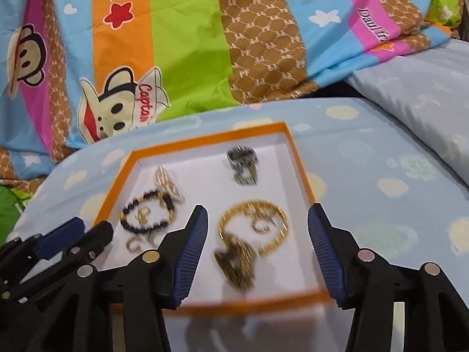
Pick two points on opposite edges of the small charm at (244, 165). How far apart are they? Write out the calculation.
True size ≈ 2.9 cm
Edges: (233, 169), (257, 161)
Apparent size = √((257 - 233)² + (169 - 161)²) = 25 px
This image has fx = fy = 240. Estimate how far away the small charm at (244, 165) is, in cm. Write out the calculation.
Depth = focal length × true size / apparent size = 240 × 2.9 / 25 = 27.8 cm
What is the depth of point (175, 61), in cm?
39.8
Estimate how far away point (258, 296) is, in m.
0.145
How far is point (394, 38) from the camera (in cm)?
41.1
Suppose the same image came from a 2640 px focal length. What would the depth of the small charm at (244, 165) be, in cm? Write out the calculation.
Depth = focal length × true size / apparent size = 2640 × 2.9 / 25 = 306.2 cm
